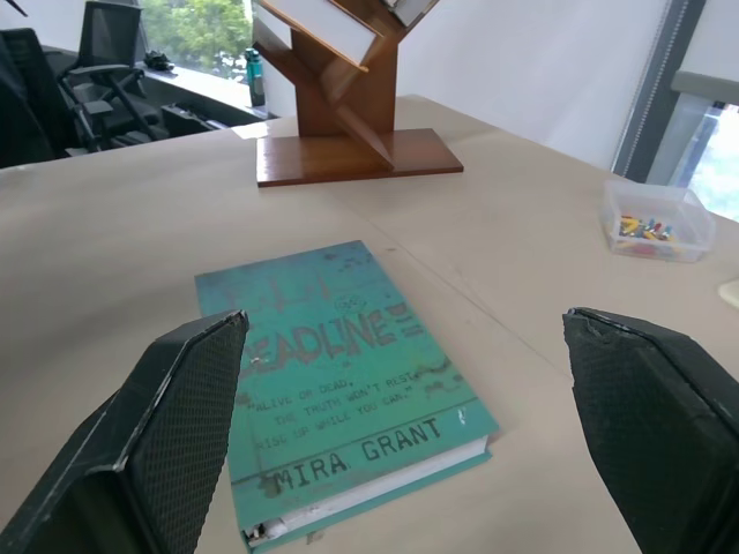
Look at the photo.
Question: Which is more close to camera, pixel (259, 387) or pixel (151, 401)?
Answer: pixel (151, 401)

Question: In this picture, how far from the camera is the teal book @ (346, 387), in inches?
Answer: 12.7

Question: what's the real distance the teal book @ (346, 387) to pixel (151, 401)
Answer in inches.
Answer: 10.5

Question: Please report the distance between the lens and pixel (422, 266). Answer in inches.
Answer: 19.1

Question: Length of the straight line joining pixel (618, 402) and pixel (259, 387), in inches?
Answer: 10.9

